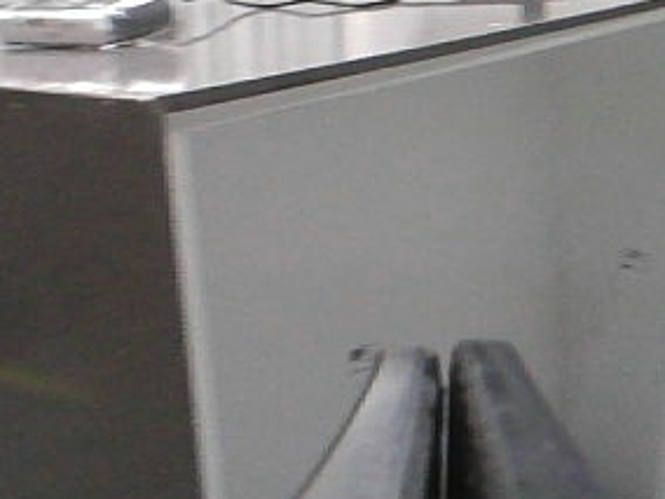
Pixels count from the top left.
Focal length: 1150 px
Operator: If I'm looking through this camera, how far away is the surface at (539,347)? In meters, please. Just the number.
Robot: 2.01
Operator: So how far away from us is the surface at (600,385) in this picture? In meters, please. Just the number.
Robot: 2.05
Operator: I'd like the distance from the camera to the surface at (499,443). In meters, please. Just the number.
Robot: 0.10
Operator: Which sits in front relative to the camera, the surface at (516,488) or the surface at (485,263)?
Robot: surface at (516,488)
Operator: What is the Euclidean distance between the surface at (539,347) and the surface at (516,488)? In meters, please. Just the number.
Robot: 1.95
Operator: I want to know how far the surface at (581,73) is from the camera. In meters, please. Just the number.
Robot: 1.89
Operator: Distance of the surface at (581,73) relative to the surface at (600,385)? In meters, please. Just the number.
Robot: 0.56
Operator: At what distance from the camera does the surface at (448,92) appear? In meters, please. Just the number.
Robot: 1.45
